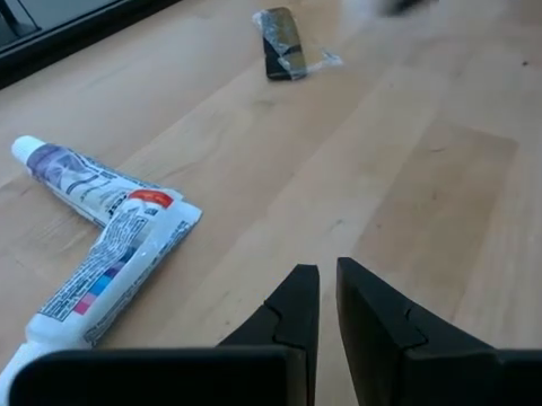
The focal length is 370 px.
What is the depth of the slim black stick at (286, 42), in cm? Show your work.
Real size ≈ 3.0 cm
Opposite edges: (263, 48), (299, 40)
Size in the image = √((299 − 263)² + (48 − 40)²) = 37 px
Depth = focal length × real size / size in the image = 370 × 3.0 / 37 = 30.0 cm
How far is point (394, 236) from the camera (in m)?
0.17
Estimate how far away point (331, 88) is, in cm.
25.1
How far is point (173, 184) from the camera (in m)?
0.20
